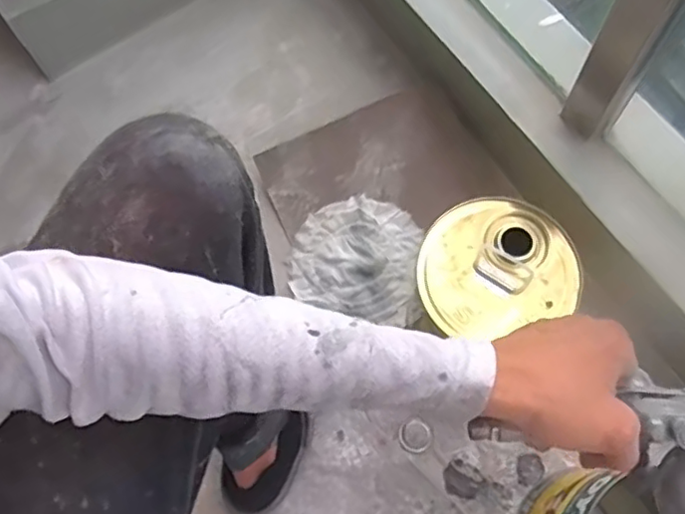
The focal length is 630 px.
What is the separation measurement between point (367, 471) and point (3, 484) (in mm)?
465

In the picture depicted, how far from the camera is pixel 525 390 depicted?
329mm

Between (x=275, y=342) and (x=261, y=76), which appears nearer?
(x=275, y=342)

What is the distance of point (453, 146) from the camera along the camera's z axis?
843 millimetres

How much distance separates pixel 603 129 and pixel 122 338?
621 mm

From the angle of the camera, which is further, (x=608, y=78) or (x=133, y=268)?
(x=608, y=78)

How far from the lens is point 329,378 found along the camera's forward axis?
0.323 metres

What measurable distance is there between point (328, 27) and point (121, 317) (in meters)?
0.751

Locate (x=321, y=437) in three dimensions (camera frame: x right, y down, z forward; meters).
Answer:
(-0.025, 0.216, 0.758)

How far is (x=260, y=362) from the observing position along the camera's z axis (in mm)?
316

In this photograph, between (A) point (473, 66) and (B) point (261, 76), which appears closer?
(A) point (473, 66)

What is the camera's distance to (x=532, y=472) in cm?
73.5

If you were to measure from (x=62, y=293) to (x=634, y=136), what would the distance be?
0.642 m

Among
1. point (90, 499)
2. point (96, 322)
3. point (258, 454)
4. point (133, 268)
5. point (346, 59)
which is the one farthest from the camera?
point (346, 59)

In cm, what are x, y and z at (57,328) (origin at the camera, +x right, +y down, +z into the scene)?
(-13.0, 3.3, 29.5)

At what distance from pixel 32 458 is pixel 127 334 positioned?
12.2cm

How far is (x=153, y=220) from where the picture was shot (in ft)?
1.196

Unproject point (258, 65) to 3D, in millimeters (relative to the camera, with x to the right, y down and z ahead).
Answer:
(-125, -286, 949)

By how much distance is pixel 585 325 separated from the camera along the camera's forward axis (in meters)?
0.360

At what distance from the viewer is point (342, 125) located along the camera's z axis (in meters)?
0.871

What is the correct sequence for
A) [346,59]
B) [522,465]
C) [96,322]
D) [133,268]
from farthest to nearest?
[346,59] > [522,465] > [133,268] > [96,322]

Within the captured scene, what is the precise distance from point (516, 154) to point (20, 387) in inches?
27.31

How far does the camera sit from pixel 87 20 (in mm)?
908
